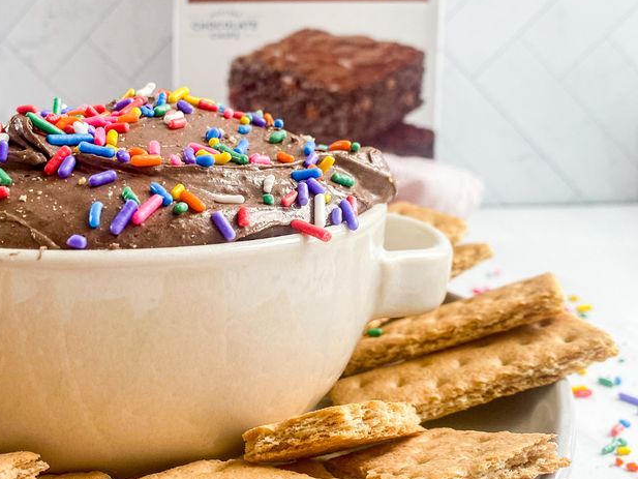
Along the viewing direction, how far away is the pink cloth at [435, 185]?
Depth: 54.0 centimeters.
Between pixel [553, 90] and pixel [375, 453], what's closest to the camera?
Pretty sure it's pixel [375, 453].
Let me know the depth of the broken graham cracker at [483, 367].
The camera is 34.5 centimeters from the broken graham cracker at [483, 367].
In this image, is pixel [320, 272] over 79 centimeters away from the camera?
nope
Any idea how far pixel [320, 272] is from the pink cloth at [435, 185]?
They're about 22.9 centimeters apart.
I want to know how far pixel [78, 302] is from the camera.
30.3 centimeters or so.
